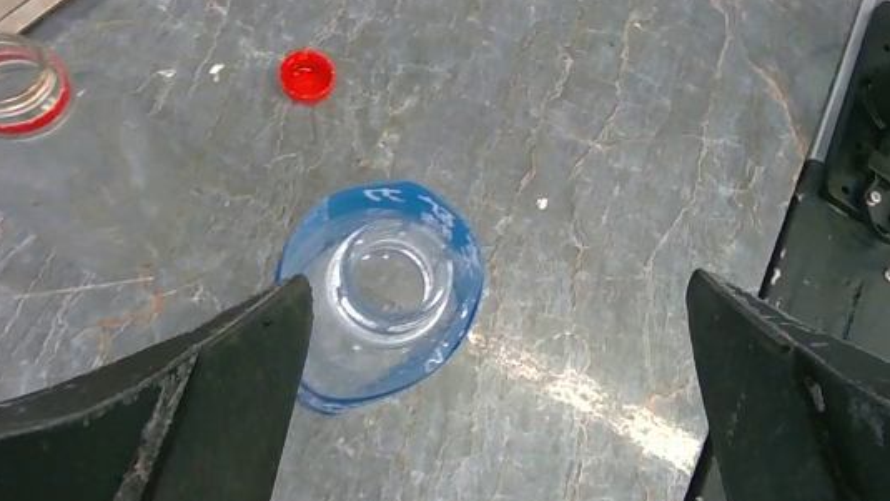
Ignoring left-right and up-down, how far ahead of the fingers along the gripper's pointing direction is the red cap (cm)? 22.1 centimeters.
How far sideways must you move the gripper to be aligned with the red cap (cm)? 11.2 centimeters to the left.
